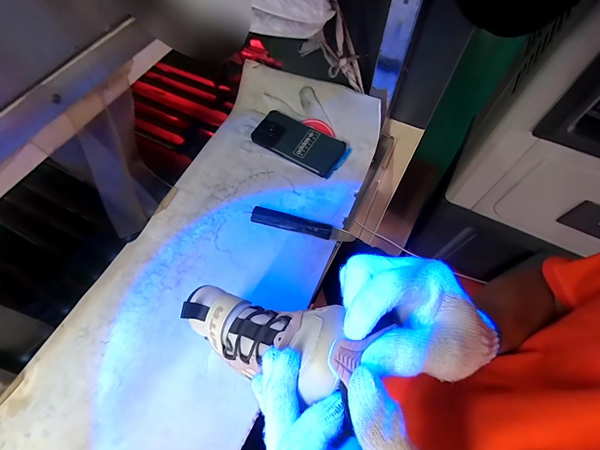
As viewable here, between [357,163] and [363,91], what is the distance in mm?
121

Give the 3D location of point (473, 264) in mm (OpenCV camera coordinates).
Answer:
(565, 129, 1010)

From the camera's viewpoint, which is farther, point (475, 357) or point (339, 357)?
point (475, 357)

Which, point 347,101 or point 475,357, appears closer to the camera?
point 475,357

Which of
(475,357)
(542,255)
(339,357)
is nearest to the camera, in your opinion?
(339,357)

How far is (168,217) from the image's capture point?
51.3 centimetres

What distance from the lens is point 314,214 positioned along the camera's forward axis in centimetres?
51.9

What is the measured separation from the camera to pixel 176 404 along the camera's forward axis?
1.294 feet

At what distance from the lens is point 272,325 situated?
28.6cm

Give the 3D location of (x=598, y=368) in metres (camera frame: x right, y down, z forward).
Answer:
(0.218, 0.105, 0.225)

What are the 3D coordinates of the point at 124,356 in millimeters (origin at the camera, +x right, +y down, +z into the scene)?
(-237, 176, 416)

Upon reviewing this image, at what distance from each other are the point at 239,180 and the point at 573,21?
1.878ft

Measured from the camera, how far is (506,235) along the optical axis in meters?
0.824

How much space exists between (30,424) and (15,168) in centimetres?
31.6

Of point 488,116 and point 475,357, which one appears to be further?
point 488,116

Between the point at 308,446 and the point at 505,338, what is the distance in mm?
253

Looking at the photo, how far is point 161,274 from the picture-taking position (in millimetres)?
466

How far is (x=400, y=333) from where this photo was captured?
0.720 ft

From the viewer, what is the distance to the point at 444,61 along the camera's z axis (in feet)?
1.574

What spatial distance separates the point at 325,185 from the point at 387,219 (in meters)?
0.540

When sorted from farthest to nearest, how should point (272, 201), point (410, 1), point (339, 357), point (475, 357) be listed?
point (272, 201), point (410, 1), point (475, 357), point (339, 357)

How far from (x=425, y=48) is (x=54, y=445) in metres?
0.729

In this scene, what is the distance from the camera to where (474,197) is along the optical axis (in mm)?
762
